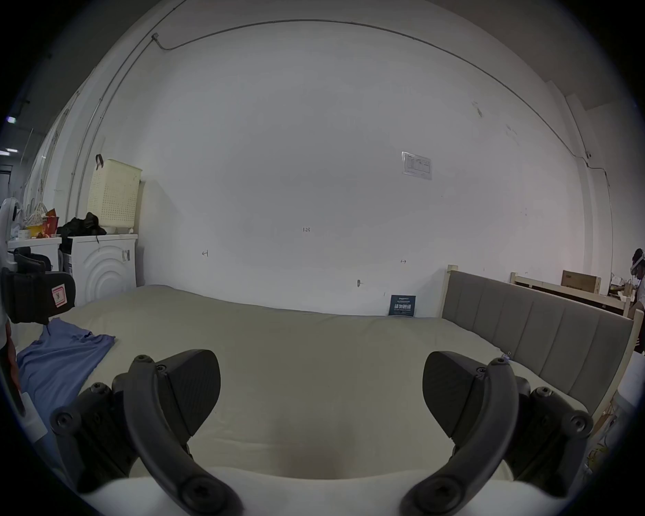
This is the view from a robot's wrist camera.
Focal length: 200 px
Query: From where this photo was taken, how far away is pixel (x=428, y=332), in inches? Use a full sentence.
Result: The camera sees pixel (x=428, y=332) at a depth of 33.5 in.
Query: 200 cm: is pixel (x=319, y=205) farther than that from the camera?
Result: No.
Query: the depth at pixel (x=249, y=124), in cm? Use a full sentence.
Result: The depth of pixel (x=249, y=124) is 105.7 cm.
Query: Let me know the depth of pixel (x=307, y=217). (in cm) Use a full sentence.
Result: The range from the camera to pixel (x=307, y=217) is 111.5 cm.
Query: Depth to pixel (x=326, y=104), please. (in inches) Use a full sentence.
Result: Pixel (x=326, y=104) appears at a camera distance of 41.5 in.
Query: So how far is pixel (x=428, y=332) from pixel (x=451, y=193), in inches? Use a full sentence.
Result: A straight line from pixel (x=428, y=332) to pixel (x=451, y=193) would be 37.2 in long.
